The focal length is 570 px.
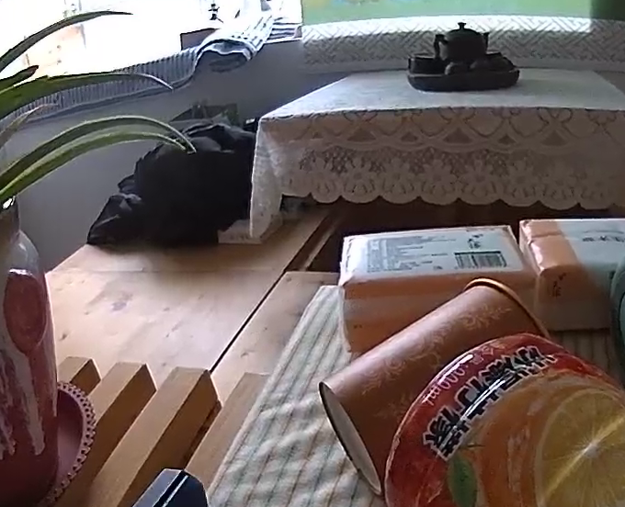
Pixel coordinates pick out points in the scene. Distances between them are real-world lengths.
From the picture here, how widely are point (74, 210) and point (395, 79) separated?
1480 millimetres

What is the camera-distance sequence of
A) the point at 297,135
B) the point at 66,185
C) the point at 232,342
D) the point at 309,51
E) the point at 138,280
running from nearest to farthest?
1. the point at 232,342
2. the point at 297,135
3. the point at 138,280
4. the point at 309,51
5. the point at 66,185

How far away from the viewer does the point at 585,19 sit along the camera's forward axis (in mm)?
1381

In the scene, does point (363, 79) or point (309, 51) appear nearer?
point (363, 79)

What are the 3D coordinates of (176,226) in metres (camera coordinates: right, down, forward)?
(-0.342, -0.071, 1.392)

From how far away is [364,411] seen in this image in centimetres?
20.4

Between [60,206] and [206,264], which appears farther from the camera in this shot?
[60,206]

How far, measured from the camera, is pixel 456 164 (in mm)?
977

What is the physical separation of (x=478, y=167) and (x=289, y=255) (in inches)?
18.62

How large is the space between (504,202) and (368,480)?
85.7 cm

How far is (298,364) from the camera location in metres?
0.323

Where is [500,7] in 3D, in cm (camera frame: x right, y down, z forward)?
(50.1, -71.8, 145.2)

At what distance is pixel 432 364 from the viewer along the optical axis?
0.684 feet

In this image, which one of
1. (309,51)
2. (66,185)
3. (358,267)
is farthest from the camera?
(66,185)

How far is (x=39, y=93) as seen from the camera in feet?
0.683

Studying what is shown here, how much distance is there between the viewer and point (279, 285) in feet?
3.666

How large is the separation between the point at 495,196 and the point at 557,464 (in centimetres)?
90.2

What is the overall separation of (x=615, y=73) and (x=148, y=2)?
2116 mm

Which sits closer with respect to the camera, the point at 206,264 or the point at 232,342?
the point at 232,342

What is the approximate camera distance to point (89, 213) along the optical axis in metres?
2.182

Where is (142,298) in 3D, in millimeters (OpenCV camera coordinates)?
(-361, 86, 1159)

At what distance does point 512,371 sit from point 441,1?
62.04 inches

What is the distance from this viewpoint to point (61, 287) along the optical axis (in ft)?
4.227
